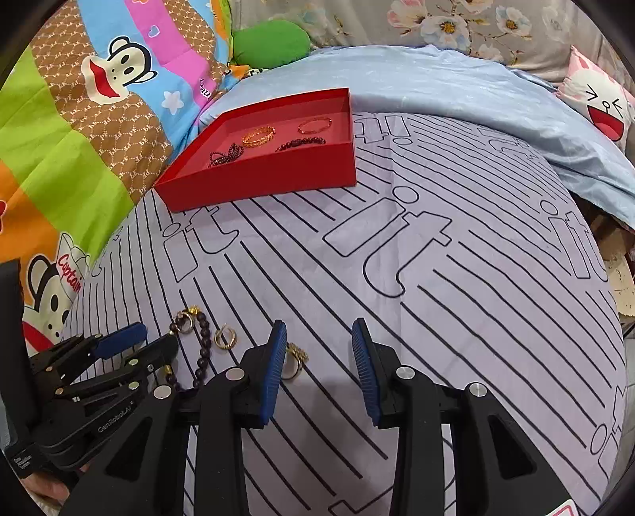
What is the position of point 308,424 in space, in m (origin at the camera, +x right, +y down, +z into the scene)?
(-0.006, 0.093, 0.124)

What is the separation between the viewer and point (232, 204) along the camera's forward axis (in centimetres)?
25.8

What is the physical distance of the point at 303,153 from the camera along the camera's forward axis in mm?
208

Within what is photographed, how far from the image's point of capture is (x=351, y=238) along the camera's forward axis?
198 millimetres

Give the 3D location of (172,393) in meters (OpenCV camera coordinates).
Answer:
(-0.049, 0.042, 0.063)

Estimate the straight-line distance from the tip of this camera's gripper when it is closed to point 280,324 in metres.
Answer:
0.025

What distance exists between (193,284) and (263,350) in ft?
0.458

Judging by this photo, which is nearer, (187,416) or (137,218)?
(187,416)

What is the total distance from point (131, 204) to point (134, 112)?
0.631 ft

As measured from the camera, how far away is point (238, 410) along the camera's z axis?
0.065 metres

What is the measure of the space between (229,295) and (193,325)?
40 millimetres

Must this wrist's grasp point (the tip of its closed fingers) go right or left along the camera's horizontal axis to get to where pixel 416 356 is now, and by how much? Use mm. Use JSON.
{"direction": "right", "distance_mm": 58}

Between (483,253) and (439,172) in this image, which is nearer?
(483,253)

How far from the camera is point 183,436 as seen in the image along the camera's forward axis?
59 millimetres

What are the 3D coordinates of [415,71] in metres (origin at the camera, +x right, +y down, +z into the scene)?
(0.248, -0.500, 0.442)

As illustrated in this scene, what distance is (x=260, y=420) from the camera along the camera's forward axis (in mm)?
65

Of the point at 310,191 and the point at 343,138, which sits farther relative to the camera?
the point at 343,138

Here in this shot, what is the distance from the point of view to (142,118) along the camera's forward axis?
1.042 feet

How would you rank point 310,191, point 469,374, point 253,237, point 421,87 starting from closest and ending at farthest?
point 469,374 → point 253,237 → point 310,191 → point 421,87

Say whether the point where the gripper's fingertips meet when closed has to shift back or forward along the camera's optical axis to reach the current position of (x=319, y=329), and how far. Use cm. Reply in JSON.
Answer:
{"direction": "forward", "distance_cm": 3.0}

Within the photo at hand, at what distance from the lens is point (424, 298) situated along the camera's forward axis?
0.510 feet

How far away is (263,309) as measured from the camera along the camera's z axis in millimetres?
176

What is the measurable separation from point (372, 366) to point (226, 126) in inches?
18.82

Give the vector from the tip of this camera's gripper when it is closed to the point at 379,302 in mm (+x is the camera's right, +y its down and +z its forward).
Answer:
(40, -13, 32)

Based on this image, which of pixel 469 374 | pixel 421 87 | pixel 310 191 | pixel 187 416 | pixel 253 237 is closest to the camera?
pixel 187 416

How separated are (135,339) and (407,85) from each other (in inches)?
22.35

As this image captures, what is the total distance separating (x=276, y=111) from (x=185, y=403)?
17.83 inches
